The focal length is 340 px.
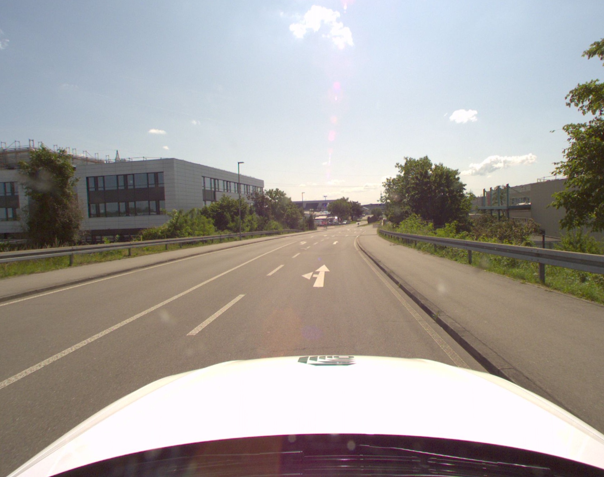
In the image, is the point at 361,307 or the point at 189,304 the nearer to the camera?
the point at 361,307

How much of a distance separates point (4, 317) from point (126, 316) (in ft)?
7.18

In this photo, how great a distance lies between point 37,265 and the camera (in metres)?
13.3

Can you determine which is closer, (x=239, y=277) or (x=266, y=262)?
(x=239, y=277)

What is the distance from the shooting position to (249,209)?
51452 mm

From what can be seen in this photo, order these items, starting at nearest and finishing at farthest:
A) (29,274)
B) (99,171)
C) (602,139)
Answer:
(602,139) < (29,274) < (99,171)

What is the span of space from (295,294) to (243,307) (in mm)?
1501

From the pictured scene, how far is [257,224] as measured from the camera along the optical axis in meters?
45.7

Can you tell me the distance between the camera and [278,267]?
12.6 meters

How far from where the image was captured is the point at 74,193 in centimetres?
1735

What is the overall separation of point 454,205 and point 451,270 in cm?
2272

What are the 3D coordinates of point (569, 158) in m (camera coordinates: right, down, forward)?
(7.64, -2.26, 9.30)

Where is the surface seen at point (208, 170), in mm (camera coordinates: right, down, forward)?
(-17319, -12536, 64595)

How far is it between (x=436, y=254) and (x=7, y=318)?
12958 millimetres

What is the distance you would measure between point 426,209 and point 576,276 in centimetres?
2492

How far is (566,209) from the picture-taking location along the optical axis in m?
8.90

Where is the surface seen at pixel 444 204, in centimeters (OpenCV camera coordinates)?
(1277, -305, 2985)

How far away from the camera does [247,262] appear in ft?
47.5

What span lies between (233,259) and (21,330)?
10.7 meters

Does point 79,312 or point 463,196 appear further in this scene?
point 463,196

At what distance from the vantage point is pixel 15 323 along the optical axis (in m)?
5.81

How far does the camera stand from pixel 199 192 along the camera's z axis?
61.7 metres

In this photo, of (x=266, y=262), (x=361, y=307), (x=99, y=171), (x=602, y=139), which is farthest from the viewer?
(x=99, y=171)
